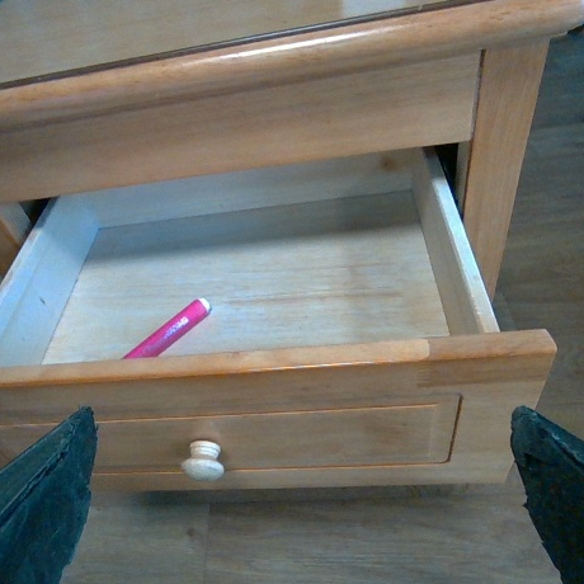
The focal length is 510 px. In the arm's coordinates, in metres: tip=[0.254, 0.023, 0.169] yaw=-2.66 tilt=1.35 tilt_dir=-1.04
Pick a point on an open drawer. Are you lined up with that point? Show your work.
Open drawer: pixel (227, 434)
Going straight down, the gripper lands: below the image
Error right in the image ≈ -0.059 m
Error up in the image ≈ 0.108 m
Image right, in the arm's axes = (cos(yaw), sin(yaw)) = (cos(-2.66), sin(-2.66)) = (-0.886, -0.463)
Image up, in the arm's axes = (-sin(yaw), cos(yaw)) = (0.463, -0.886)
Move = error right × image right + error up × image up = -0.059 × (-0.886, -0.463) + 0.108 × (0.463, -0.886) = (0.102, -0.068) m
Goal = tip + move = (0.254, 0.023) + (0.102, -0.068) = (0.356, -0.045) m
Length of the move = √(0.102² + (-0.068)²) = 0.123 m
Lined up (within 0.02 m)? 0.123 ≥ 0.02, so no
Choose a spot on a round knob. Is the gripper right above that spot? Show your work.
Round knob: pixel (203, 462)
Going straight down, the gripper lands: below the image
Error right in the image ≈ -0.073 m
Error up in the image ≈ 0.092 m
Image right, in the arm's axes = (cos(yaw), sin(yaw)) = (cos(-2.66), sin(-2.66)) = (-0.886, -0.463)
Image up, in the arm's axes = (-sin(yaw), cos(yaw)) = (0.463, -0.886)
Move = error right × image right + error up × image up = -0.073 × (-0.886, -0.463) + 0.092 × (0.463, -0.886) = (0.107, -0.048) m
Goal = tip + move = (0.254, 0.023) + (0.107, -0.048) = (0.361, -0.025) m
Length of the move = √(0.107² + (-0.048)²) = 0.117 m
Lined up (within 0.02 m)? 0.117 ≥ 0.02, so no
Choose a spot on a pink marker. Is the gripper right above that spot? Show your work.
Pink marker: pixel (169, 329)
Going straight down, the gripper lands: below the image
Error right in the image ≈ -0.119 m
Error up in the image ≈ 0.232 m
Image right, in the arm's axes = (cos(yaw), sin(yaw)) = (cos(-2.66), sin(-2.66)) = (-0.886, -0.463)
Image up, in the arm's axes = (-sin(yaw), cos(yaw)) = (0.463, -0.886)
Move = error right × image right + error up × image up = -0.119 × (-0.886, -0.463) + 0.232 × (0.463, -0.886) = (0.213, -0.150) m
Goal = tip + move = (0.254, 0.023) + (0.213, -0.150) = (0.467, -0.127) m
Length of the move = √(0.213² + (-0.150)²) = 0.261 m
Lined up (within 0.02 m)? 0.261 ≥ 0.02, so no
